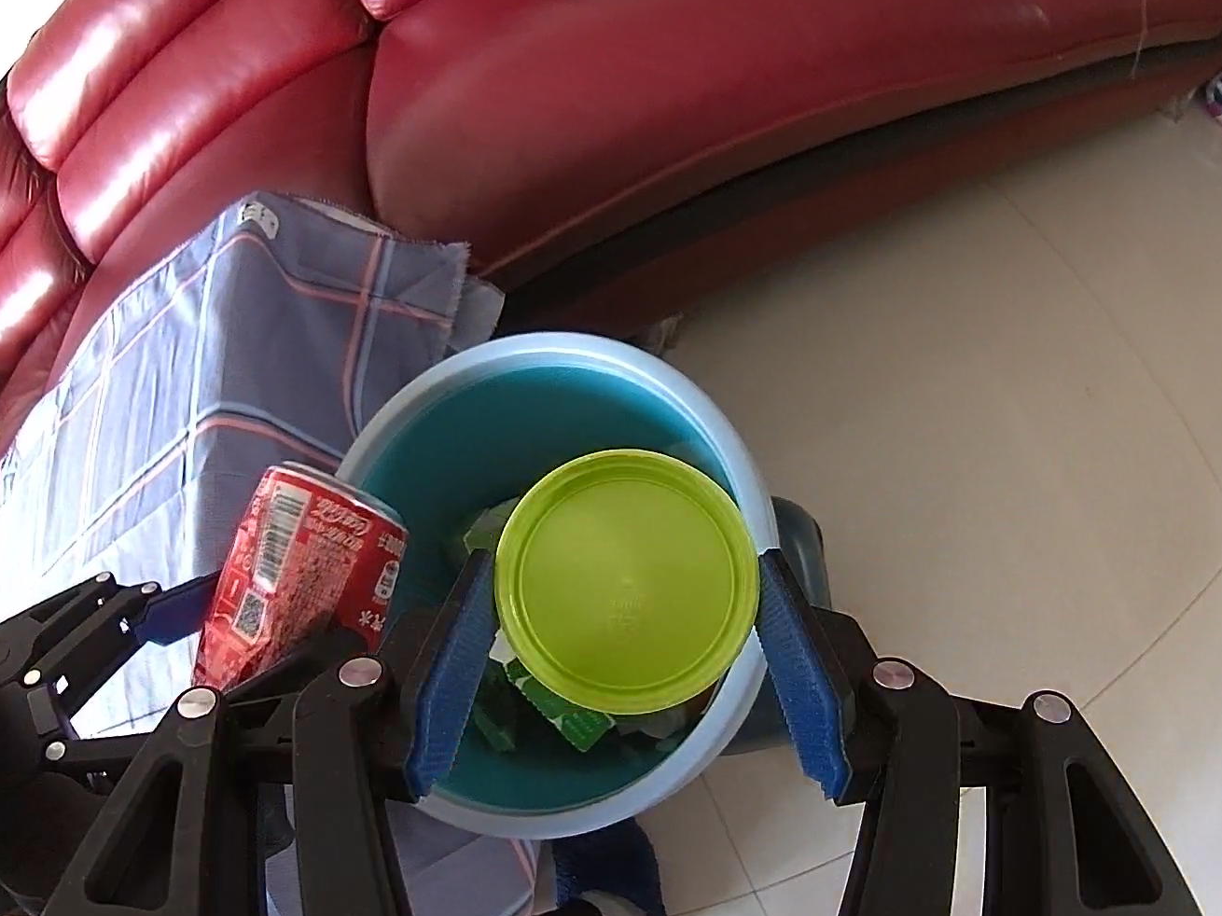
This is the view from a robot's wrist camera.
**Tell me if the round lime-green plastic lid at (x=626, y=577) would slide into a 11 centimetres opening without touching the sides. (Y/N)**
Y

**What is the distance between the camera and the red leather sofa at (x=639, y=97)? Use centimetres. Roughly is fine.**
40 centimetres

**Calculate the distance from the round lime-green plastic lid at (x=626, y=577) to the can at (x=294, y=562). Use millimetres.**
104 millimetres

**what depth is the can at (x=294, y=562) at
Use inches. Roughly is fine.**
6 inches

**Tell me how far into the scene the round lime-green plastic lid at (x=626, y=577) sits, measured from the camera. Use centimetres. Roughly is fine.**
12 centimetres

